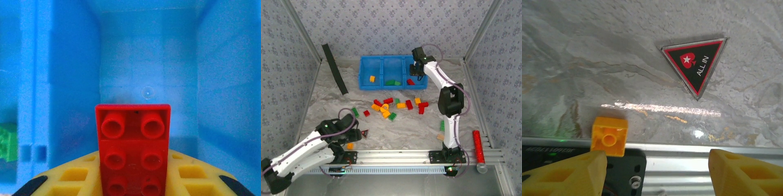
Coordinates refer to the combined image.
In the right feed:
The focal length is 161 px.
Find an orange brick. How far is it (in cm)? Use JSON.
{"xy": [609, 135], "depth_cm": 15.4}
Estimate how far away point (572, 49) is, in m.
0.142
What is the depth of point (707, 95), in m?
0.177
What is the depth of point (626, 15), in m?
0.140
